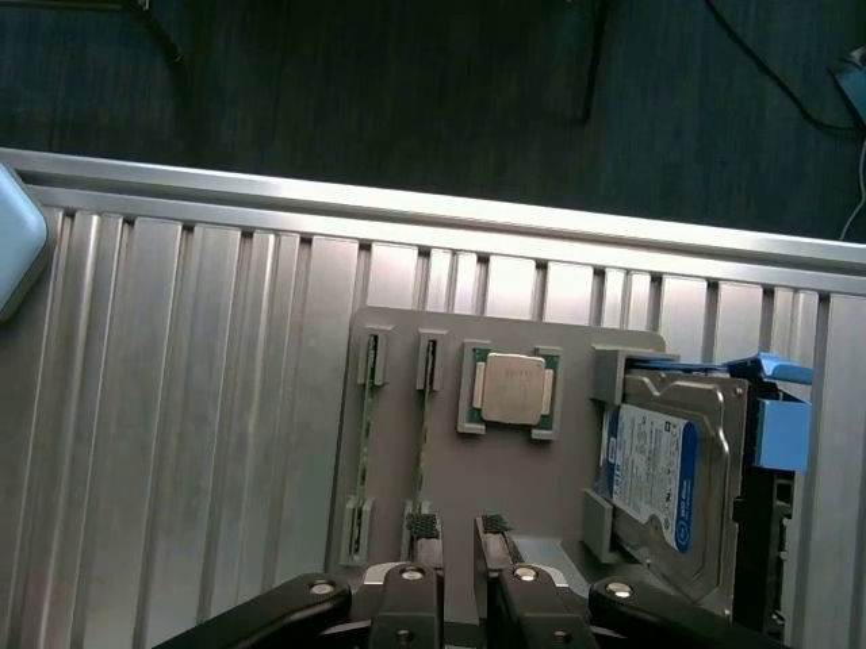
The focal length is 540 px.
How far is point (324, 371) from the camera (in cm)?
35.3
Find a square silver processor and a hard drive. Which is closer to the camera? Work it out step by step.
Square silver processor: at (512, 398), depth: about 33.5 cm
Hard drive: at (671, 452), depth: about 25.3 cm
Compare the depths: 25.3 < 33.5
Closer to the camera: hard drive
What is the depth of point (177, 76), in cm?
121.3
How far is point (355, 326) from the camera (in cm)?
35.2
